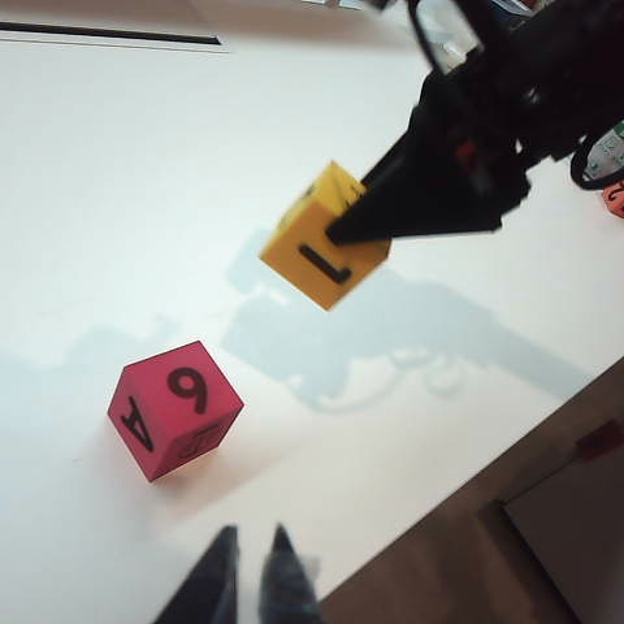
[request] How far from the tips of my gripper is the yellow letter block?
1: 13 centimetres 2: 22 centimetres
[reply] 2
